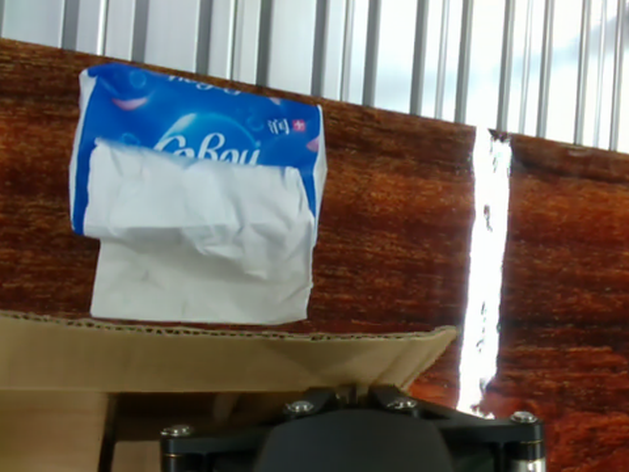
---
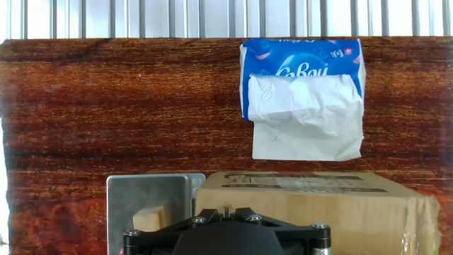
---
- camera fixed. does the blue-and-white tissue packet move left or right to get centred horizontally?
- Left.
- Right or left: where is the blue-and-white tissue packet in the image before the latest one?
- Left.
